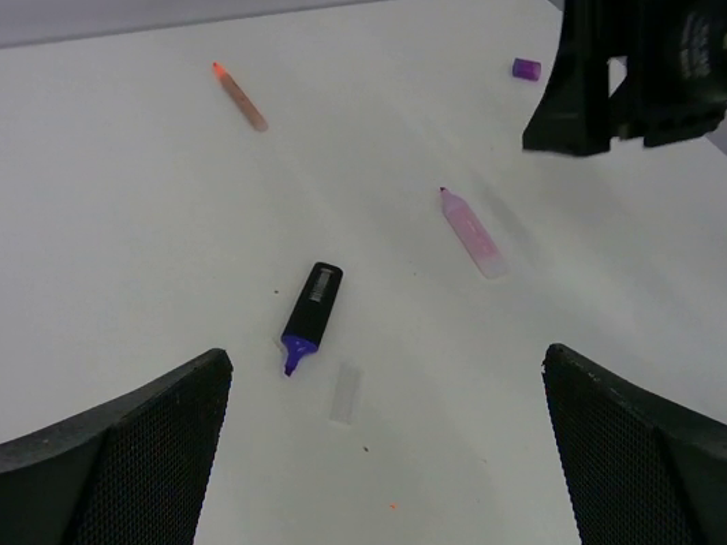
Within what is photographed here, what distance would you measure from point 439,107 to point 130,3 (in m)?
0.342

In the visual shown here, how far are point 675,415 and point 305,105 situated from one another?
0.507 metres

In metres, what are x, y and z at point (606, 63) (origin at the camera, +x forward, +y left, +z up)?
(0.290, -0.133, 0.115)

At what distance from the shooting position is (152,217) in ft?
1.429

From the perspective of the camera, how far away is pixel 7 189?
43.1 cm

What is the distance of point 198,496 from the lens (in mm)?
125

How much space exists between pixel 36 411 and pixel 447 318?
0.939ft

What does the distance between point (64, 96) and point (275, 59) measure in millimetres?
206

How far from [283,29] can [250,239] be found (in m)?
0.308

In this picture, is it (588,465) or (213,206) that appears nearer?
(588,465)

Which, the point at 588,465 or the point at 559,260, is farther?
the point at 559,260

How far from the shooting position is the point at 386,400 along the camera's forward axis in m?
0.372

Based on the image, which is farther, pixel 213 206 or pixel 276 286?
pixel 213 206

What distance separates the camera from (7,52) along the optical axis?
0.523 m

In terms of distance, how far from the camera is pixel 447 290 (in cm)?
43.6

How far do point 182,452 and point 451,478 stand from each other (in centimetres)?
26.8

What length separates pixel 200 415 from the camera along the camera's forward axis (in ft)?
0.416

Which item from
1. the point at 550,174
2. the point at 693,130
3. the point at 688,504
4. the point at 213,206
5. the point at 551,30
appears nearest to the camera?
the point at 688,504

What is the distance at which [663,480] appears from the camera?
3.15 inches

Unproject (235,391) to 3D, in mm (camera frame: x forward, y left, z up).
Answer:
(361, 85, -80)

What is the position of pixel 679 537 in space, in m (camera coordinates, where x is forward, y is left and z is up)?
(0.075, -0.047, -0.039)

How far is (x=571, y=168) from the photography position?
554mm

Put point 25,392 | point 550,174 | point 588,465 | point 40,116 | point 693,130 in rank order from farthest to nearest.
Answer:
1. point 550,174
2. point 40,116
3. point 25,392
4. point 693,130
5. point 588,465
